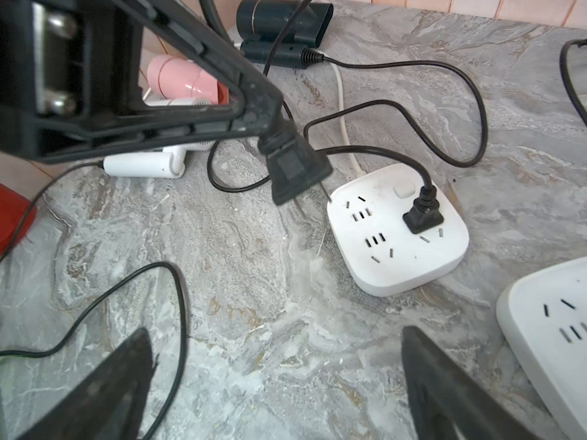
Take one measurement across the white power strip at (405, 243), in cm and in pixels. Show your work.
True span: about 10.0 cm
Opposite edges: (373, 172), (423, 283)
Span in pixels = sqrt((423 - 373)^2 + (283 - 172)^2) = 122 px
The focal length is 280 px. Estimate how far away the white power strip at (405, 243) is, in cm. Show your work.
Distance = focal length * true span / span in pixels = 280 * 10.0 / 122 = 23.0 cm
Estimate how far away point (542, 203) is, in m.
0.247
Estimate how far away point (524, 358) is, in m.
0.187
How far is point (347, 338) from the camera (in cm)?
23.3
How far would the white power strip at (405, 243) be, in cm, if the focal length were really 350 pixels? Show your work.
Distance = focal length * true span / span in pixels = 350 * 10.0 / 122 = 28.7 cm
